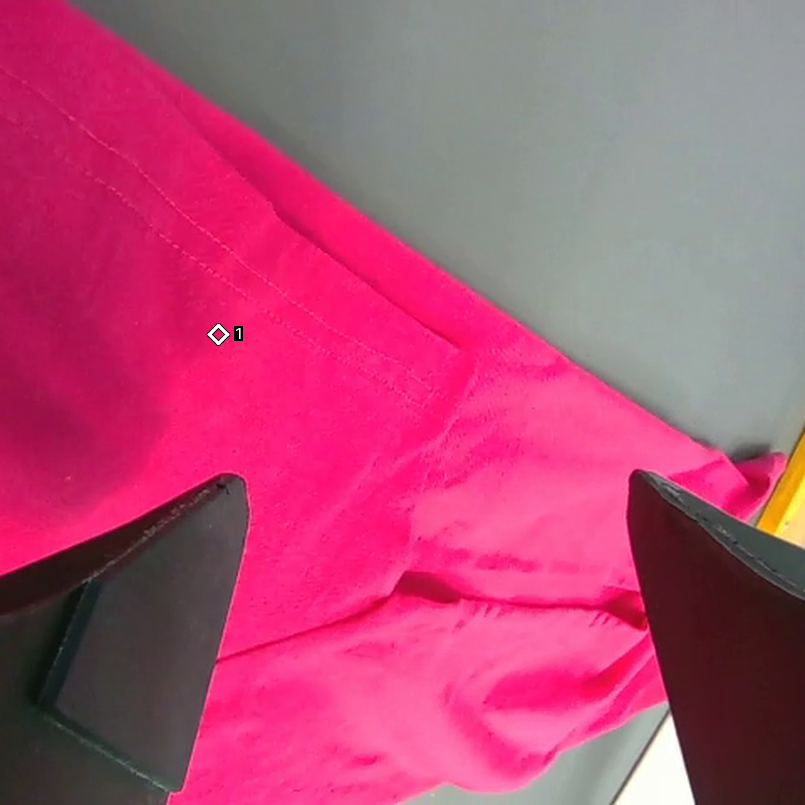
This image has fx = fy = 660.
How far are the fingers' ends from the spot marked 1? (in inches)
2.6 inches
